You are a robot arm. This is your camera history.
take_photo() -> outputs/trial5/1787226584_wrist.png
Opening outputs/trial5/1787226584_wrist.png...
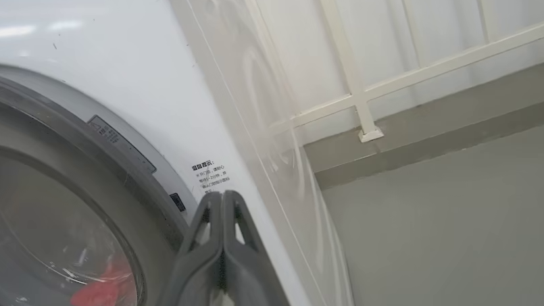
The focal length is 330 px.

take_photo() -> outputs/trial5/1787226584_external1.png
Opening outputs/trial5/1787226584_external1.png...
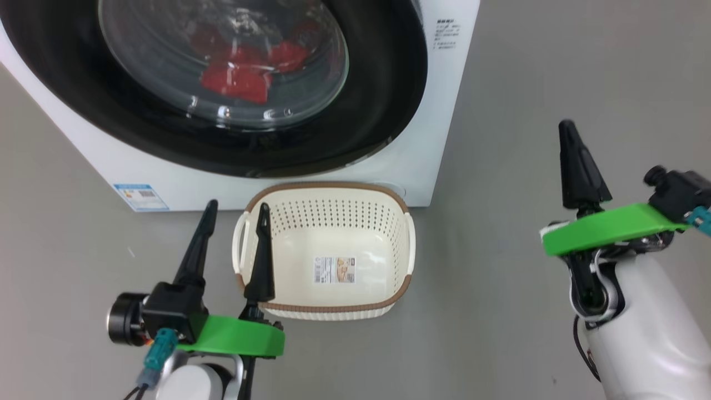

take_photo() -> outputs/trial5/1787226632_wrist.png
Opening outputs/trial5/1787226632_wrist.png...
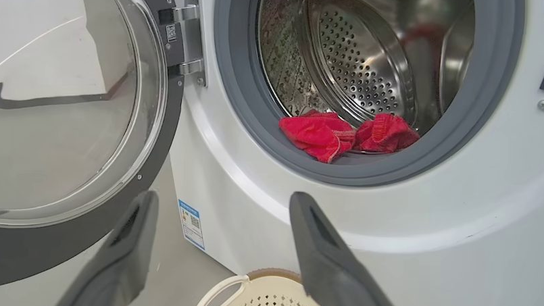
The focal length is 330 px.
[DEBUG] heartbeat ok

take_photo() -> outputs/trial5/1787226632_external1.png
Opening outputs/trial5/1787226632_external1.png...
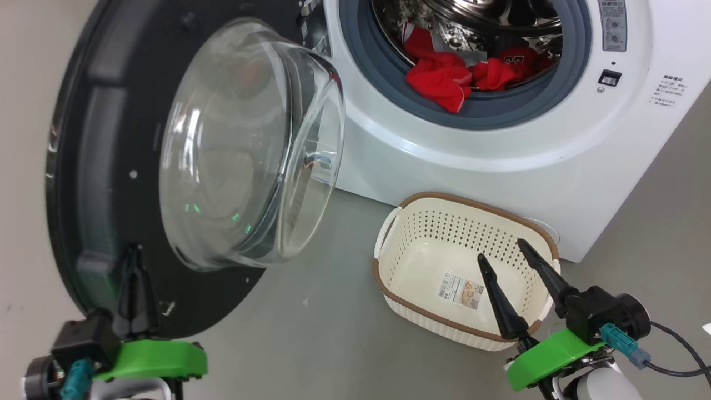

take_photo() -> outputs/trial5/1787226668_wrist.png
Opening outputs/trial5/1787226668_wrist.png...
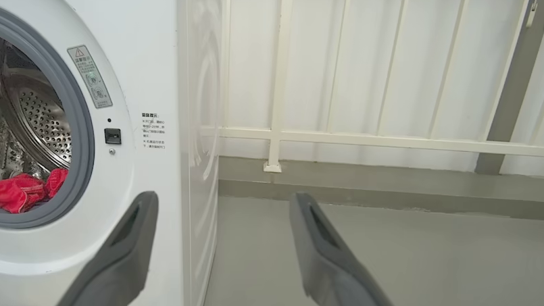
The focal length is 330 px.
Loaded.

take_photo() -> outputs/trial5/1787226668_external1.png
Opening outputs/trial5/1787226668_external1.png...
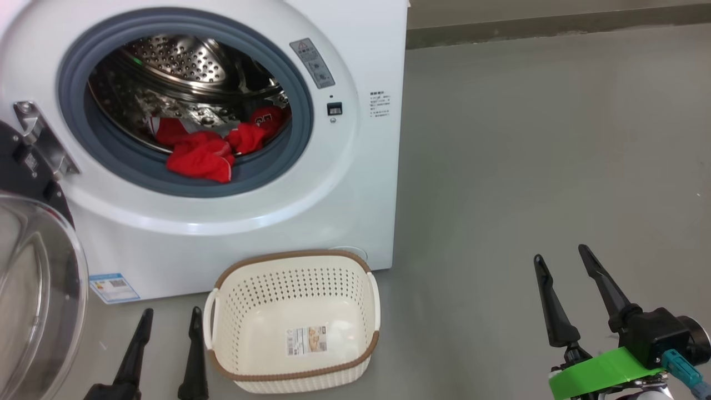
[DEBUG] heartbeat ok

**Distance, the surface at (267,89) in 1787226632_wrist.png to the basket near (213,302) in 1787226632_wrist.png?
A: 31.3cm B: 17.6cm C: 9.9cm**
A: 31.3cm

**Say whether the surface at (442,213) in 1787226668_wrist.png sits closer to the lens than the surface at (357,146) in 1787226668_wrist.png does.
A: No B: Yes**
B: Yes

